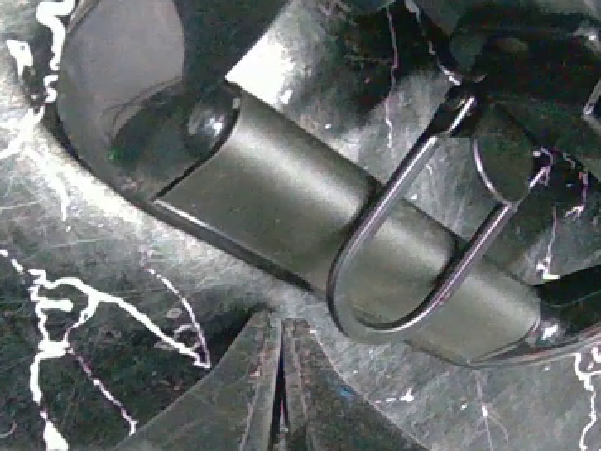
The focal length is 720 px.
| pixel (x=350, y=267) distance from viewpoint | 12.5 centimetres |
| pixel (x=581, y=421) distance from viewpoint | 22.4 centimetres |
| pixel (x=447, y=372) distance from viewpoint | 18.4 centimetres |
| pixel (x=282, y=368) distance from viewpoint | 12.7 centimetres |
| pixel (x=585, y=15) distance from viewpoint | 10.0 centimetres |
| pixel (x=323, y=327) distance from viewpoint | 15.9 centimetres |
